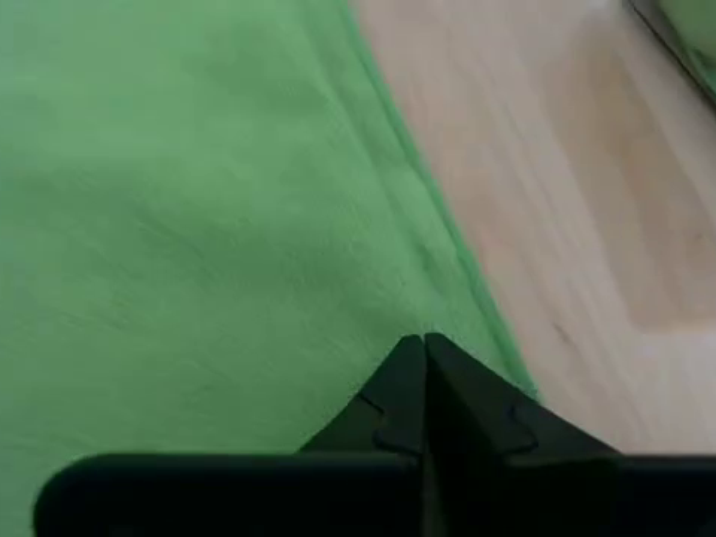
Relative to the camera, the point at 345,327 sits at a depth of 4.7 in.
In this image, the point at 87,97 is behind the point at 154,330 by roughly 1.1 in.
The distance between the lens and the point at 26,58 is 5.6 in.
